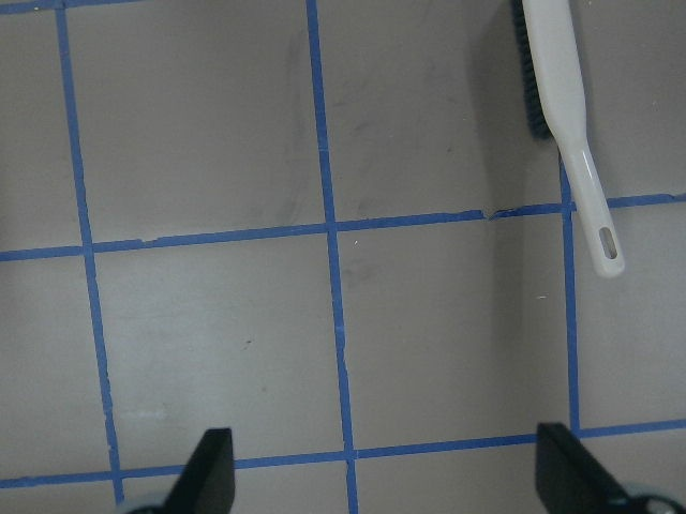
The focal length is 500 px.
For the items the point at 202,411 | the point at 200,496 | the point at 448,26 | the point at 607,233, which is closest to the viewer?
the point at 200,496

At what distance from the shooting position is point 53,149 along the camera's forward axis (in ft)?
1.59

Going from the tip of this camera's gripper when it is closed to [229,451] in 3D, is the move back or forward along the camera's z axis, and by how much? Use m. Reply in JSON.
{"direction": "back", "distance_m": 0.018}

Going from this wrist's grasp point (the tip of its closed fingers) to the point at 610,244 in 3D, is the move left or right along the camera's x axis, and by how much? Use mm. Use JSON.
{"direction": "right", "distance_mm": 211}

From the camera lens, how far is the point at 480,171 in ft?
1.63

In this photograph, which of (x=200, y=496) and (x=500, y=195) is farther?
(x=500, y=195)

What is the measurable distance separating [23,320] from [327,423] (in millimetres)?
329

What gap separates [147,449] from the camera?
0.52m

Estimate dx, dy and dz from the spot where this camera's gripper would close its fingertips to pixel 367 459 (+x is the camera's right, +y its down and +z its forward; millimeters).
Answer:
(8, 158, 364)

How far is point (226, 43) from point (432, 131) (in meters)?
0.22

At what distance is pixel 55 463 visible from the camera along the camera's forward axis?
20.38 inches

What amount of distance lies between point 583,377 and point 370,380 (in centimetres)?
22.5

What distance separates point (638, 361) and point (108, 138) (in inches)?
23.11

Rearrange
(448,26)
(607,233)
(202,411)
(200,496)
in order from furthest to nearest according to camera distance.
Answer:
(202,411) → (448,26) → (607,233) → (200,496)

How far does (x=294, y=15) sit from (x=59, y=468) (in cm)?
52.4

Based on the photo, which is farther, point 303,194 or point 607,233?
point 303,194

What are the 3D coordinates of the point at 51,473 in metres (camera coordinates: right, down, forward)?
(-0.314, 0.233, 0.519)

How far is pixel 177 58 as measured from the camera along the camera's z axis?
481mm

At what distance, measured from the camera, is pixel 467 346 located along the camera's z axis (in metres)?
0.52

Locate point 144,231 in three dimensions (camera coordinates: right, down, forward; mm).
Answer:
(-206, -22, 496)

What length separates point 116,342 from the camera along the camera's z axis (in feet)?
1.66

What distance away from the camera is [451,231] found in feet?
1.65

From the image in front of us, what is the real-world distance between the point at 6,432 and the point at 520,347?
543 mm

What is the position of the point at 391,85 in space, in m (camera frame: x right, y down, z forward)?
(0.042, -0.166, 0.488)

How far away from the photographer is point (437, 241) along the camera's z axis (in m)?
0.50

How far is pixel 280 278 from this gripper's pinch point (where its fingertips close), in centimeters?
35.6

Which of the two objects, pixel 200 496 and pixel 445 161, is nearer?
pixel 200 496
